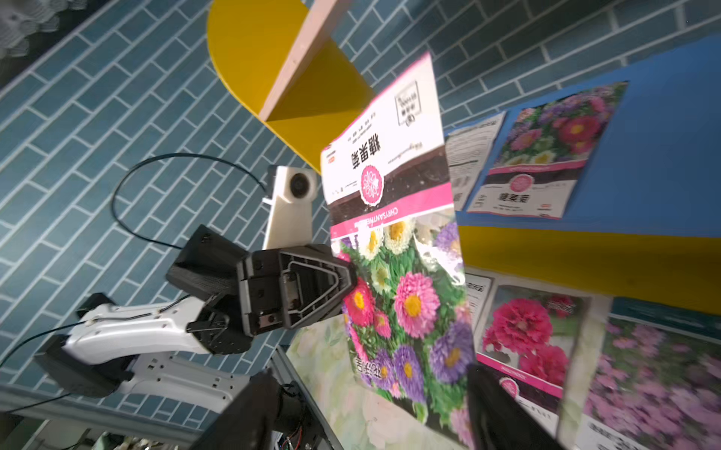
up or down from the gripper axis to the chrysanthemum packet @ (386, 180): up
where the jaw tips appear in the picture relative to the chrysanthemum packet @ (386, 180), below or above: below
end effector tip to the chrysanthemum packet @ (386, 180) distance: 9.7 cm
